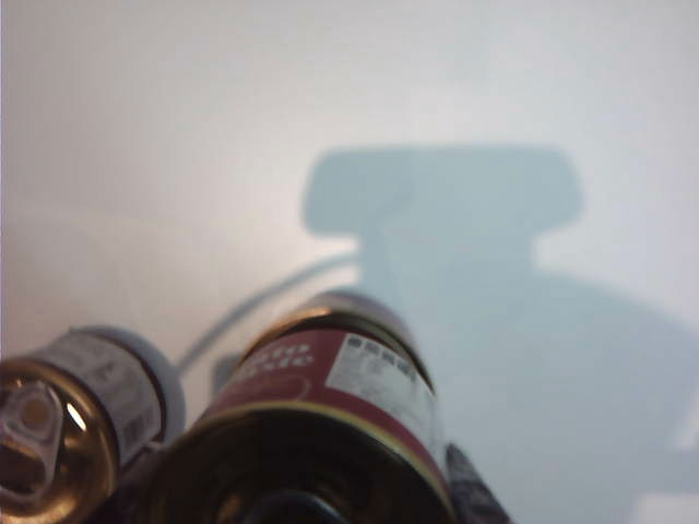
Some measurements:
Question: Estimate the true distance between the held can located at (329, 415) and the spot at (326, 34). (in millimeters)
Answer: 119 millimeters

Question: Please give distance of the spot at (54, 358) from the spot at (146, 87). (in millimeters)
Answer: 86 millimeters

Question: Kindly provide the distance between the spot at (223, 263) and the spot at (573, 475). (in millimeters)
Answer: 132 millimeters

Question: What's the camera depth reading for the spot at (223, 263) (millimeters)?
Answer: 161 millimeters

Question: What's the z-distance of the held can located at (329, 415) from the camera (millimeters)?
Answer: 82 millimeters

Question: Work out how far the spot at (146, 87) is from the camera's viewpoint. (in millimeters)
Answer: 158 millimeters

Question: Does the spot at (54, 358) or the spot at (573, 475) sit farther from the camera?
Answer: the spot at (573, 475)

